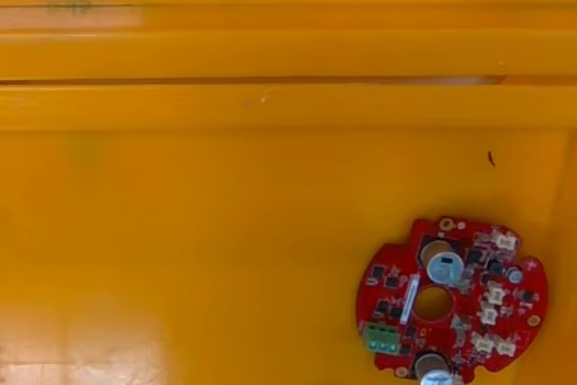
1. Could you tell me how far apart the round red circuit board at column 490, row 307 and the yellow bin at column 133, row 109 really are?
around 20.5 cm
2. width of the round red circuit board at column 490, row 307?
around 9.3 cm
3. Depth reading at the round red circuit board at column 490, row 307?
around 28.9 cm
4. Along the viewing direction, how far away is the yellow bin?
around 19.5 cm
